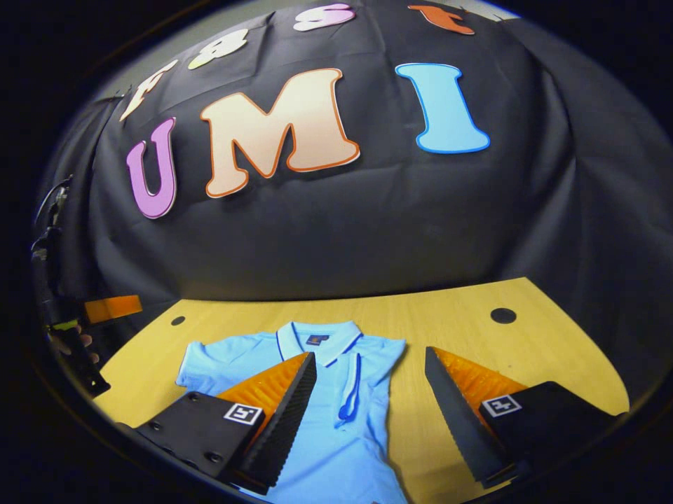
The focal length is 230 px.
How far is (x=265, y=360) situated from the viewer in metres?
0.348

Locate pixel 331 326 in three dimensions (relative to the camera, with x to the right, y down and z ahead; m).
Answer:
(-0.012, 0.169, 0.426)

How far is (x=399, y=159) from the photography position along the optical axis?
1.313ft

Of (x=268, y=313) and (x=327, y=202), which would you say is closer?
(x=327, y=202)

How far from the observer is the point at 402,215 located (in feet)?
1.455

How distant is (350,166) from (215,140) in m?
0.327

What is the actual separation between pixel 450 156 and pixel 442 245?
0.225 meters

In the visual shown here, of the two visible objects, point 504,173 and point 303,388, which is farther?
point 504,173

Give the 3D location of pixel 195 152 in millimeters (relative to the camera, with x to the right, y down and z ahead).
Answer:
(-350, -267, 406)

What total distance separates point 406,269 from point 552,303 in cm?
36.1

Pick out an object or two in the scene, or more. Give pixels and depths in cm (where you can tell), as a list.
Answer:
- yellow worktop (550, 349)
- light blue shirt (338, 419): 20.9 cm

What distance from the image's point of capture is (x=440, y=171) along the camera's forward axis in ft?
1.293

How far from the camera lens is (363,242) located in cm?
47.8

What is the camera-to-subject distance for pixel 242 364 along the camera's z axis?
0.346 metres

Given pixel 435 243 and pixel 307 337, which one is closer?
pixel 307 337

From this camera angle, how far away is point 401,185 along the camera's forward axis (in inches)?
16.48

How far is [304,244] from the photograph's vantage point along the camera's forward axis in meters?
0.497

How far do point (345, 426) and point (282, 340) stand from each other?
0.232 metres
